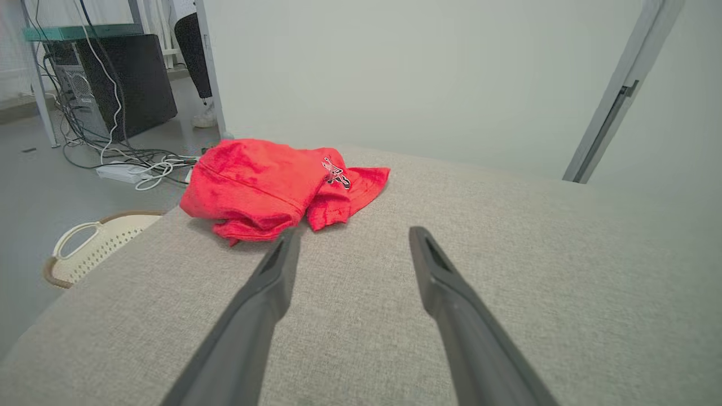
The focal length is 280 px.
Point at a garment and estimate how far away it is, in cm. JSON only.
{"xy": [262, 182], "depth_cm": 26.4}
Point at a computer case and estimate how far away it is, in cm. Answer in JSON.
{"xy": [136, 68], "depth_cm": 127.4}
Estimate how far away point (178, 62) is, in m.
2.25
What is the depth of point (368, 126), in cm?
73.8
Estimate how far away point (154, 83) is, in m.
1.40
